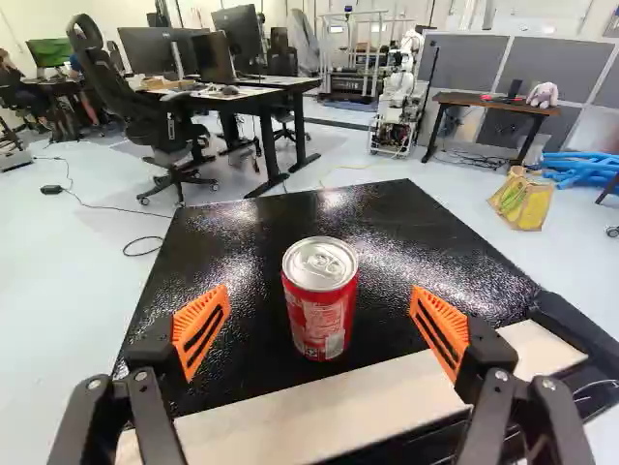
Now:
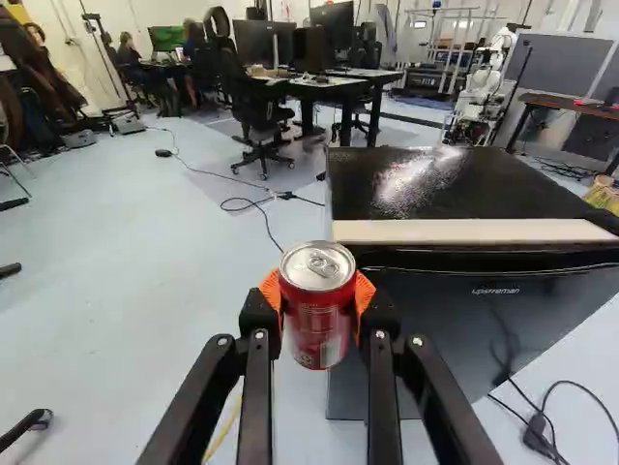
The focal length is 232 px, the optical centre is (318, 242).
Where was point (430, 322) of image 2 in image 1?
out of view
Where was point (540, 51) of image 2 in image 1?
[446, 51]
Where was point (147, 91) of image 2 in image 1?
[37, 114]
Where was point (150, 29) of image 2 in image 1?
[28, 43]
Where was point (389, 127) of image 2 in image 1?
[319, 133]
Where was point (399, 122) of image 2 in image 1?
[329, 127]
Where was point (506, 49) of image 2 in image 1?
[415, 51]
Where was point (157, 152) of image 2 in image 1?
[43, 189]
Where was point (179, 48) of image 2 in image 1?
[67, 63]
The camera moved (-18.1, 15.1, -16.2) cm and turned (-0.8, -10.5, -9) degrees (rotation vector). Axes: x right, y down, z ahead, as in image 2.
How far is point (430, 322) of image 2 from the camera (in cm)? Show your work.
Same point in image 1: out of view, so can't triangulate
Depth ≈ 40.2 cm
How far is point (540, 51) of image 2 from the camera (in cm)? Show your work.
Same point in image 1: (446, 51)
Lens distortion: too large to triangulate
Depth ≈ 232.4 cm
